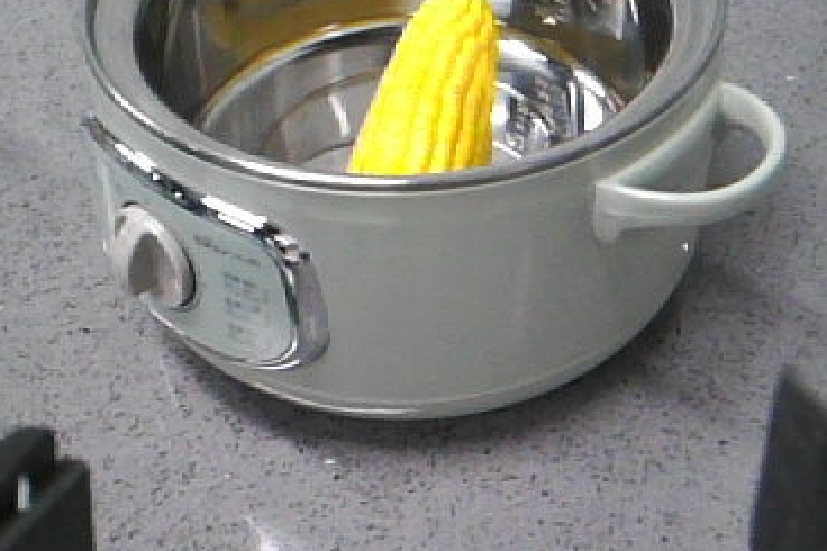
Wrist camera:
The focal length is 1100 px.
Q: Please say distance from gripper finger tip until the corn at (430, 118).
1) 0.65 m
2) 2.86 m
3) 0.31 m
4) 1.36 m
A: 3
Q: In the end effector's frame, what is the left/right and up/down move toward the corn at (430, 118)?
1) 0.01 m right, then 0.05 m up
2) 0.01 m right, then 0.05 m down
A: 2
